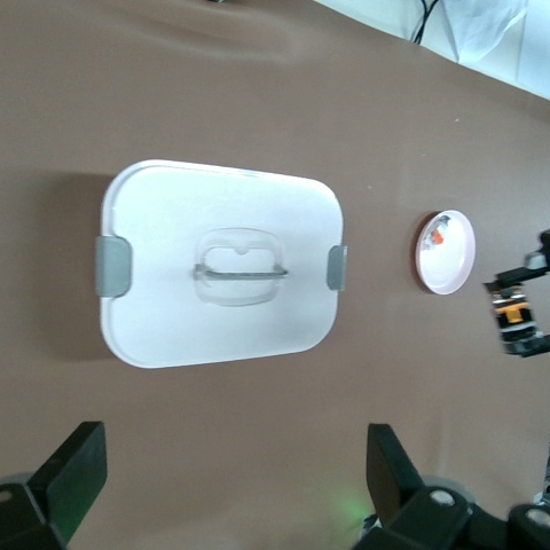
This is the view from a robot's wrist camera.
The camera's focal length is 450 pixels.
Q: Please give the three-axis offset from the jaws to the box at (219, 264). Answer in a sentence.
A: Move 4.4 centimeters left, 4.8 centimeters up and 38.1 centimeters forward.
